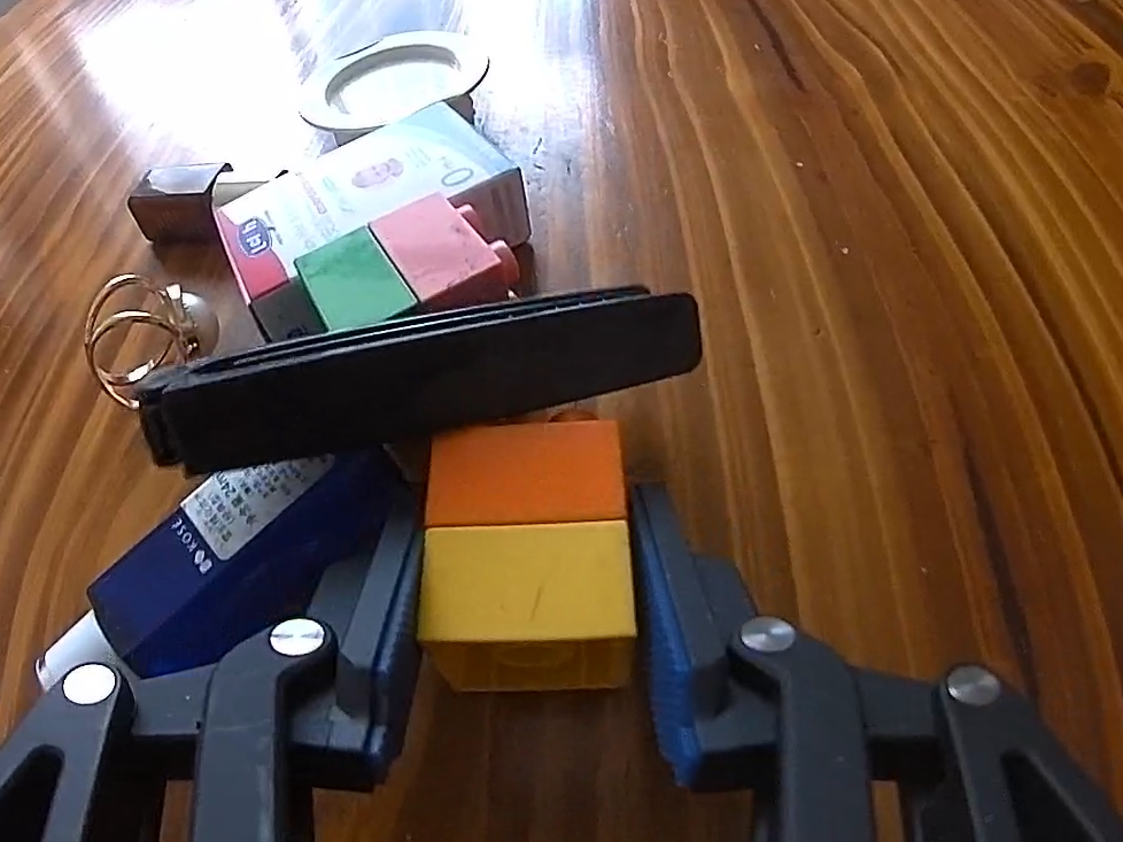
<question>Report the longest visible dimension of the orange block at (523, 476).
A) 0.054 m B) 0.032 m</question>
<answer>B) 0.032 m</answer>
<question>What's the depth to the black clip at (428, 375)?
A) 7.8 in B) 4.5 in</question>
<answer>B) 4.5 in</answer>
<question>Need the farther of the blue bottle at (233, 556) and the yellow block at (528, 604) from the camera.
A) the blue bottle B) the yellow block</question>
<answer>A) the blue bottle</answer>
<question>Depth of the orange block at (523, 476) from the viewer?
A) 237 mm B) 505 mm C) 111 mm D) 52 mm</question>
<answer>C) 111 mm</answer>
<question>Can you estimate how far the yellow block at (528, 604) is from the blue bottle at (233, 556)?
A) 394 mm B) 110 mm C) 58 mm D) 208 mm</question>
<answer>C) 58 mm</answer>
